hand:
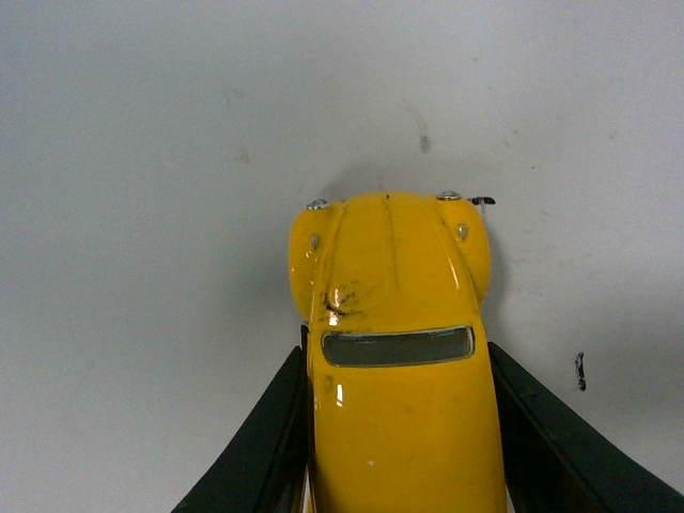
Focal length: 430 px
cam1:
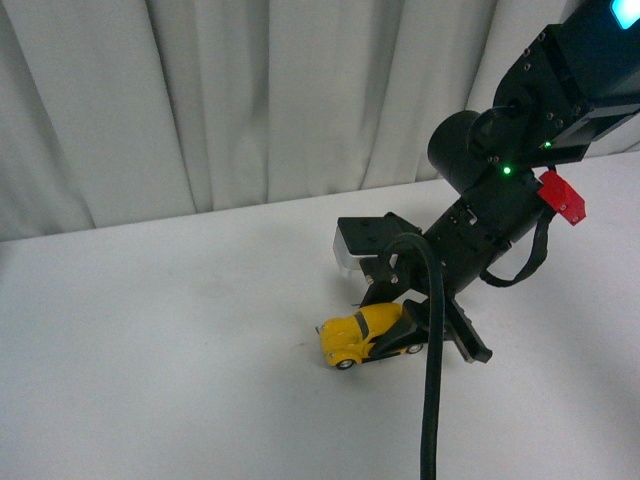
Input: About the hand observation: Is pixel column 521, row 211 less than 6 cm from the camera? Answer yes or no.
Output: No.
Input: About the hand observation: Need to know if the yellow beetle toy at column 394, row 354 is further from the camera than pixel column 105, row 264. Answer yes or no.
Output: No.
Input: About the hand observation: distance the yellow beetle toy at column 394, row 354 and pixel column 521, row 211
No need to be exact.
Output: 6 cm.
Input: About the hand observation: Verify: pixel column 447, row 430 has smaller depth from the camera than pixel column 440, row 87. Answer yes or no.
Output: Yes.
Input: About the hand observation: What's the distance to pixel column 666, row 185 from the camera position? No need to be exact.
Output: 12 cm.
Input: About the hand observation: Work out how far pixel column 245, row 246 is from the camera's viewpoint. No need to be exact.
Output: 12 cm.
